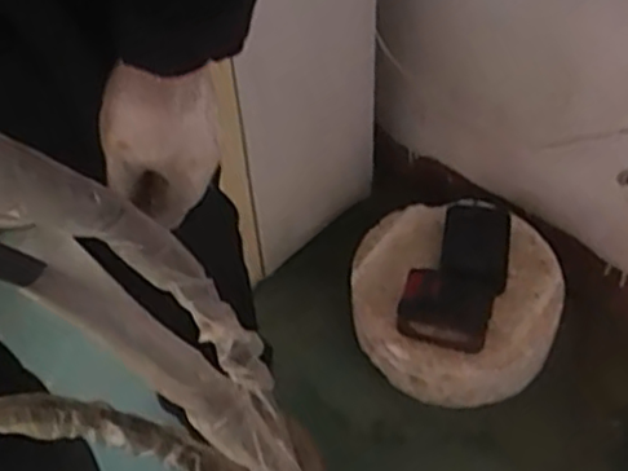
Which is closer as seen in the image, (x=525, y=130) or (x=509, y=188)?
(x=525, y=130)

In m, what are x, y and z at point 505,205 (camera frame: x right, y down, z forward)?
(0.294, -0.047, 1.253)

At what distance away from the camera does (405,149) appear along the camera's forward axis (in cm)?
132.5

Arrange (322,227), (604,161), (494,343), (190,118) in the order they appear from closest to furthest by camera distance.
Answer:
(190,118), (604,161), (494,343), (322,227)

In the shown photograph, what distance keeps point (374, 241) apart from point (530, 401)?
313mm

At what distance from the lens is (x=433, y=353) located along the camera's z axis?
3.563 ft

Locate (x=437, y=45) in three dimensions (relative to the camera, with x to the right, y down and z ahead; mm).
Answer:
(173, -265, 1129)

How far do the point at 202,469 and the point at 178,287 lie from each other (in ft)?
0.734

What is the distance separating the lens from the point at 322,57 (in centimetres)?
117.3

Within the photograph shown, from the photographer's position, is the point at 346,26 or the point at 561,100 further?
the point at 346,26

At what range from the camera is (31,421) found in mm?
682

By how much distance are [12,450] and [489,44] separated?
0.756m

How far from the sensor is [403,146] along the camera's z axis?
132.5 centimetres

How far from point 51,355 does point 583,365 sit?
0.785 meters

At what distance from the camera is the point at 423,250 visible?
46.00 inches

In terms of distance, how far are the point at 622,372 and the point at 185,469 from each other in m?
0.739

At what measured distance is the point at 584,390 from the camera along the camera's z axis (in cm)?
118.9

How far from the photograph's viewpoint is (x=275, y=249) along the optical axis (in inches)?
56.35

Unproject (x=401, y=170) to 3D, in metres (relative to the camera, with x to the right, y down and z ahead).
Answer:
(0.144, -0.108, 1.341)

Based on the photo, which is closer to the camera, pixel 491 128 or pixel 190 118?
pixel 190 118

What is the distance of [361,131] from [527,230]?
301mm

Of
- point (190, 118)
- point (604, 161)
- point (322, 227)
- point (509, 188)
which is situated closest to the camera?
point (190, 118)

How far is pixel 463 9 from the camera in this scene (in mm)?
1085
